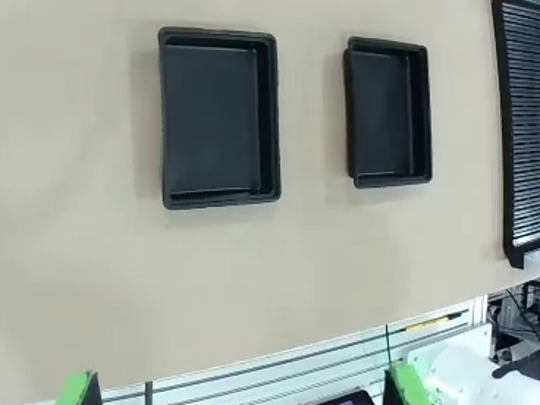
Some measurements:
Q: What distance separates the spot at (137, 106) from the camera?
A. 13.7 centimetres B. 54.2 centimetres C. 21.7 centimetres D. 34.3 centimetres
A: B
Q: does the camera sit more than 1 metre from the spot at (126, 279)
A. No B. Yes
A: A
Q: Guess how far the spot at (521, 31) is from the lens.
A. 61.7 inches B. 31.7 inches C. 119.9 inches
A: B
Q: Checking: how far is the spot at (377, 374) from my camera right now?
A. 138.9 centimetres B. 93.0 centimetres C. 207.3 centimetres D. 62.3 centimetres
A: B
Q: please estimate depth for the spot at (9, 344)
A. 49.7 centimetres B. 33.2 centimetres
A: A
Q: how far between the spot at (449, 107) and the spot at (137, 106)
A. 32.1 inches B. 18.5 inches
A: B
